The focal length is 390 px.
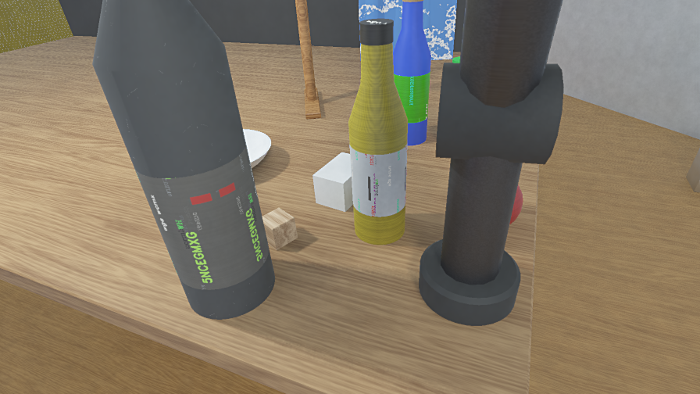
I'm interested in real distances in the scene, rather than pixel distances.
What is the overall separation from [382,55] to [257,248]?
0.21 m

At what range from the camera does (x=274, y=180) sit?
58.2cm

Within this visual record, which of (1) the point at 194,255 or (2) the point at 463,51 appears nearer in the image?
(2) the point at 463,51

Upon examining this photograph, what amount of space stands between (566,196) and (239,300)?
2.08 metres

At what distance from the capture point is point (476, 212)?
0.30 meters

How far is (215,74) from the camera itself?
272 millimetres

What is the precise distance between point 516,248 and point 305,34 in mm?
556

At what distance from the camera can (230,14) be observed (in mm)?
1366

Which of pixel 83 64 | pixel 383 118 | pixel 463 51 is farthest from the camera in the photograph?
pixel 83 64

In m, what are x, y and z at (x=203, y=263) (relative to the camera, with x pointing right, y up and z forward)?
(-0.124, -0.056, 0.332)

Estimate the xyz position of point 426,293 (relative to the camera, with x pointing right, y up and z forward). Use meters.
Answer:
(0.070, -0.089, 0.363)

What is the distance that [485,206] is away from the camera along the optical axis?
0.30 m

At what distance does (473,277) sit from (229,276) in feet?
0.70

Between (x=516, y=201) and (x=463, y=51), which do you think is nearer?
(x=463, y=51)

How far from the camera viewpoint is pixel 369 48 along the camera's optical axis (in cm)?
34.7

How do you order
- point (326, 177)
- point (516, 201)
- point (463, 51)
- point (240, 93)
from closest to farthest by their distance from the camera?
point (463, 51)
point (516, 201)
point (326, 177)
point (240, 93)

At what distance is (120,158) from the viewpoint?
67.4 centimetres

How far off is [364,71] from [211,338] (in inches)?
10.98

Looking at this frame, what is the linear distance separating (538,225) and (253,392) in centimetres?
143.2

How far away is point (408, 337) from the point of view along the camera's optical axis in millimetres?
344

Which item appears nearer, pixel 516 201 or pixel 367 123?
pixel 367 123

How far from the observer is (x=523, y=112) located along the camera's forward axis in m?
0.25

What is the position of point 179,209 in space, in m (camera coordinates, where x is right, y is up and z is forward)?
(-0.131, -0.010, 0.302)
